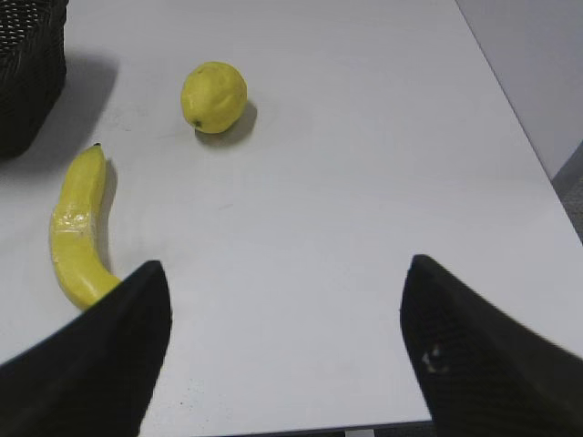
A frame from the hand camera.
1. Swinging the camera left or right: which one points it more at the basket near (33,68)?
Left.
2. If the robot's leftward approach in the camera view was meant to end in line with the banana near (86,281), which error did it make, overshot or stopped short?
Stopped short.
